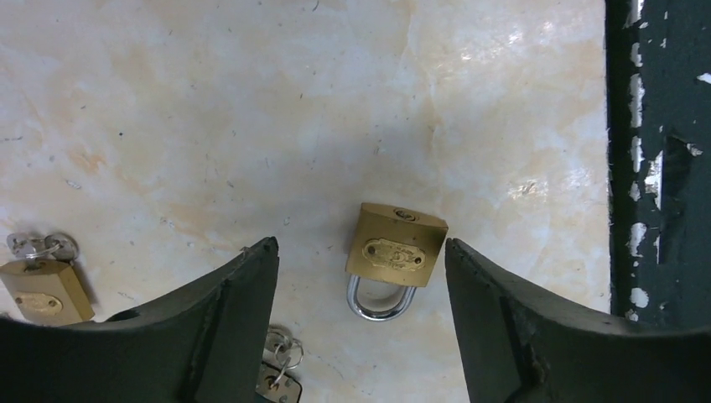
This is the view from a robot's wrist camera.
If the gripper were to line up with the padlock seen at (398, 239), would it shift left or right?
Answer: Right
